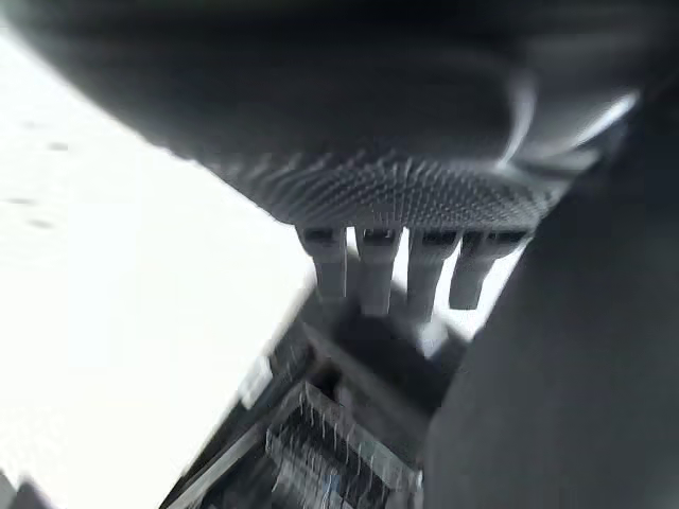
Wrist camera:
Which has the lower depth value, the point at (539, 261) or the point at (400, 50)?

The point at (400, 50).

What's the range from the camera to the point at (431, 188)?

About 6.7 cm.

How far into the scene is the point at (479, 484), counting from the camera?

Roughly 8.1 cm from the viewpoint.

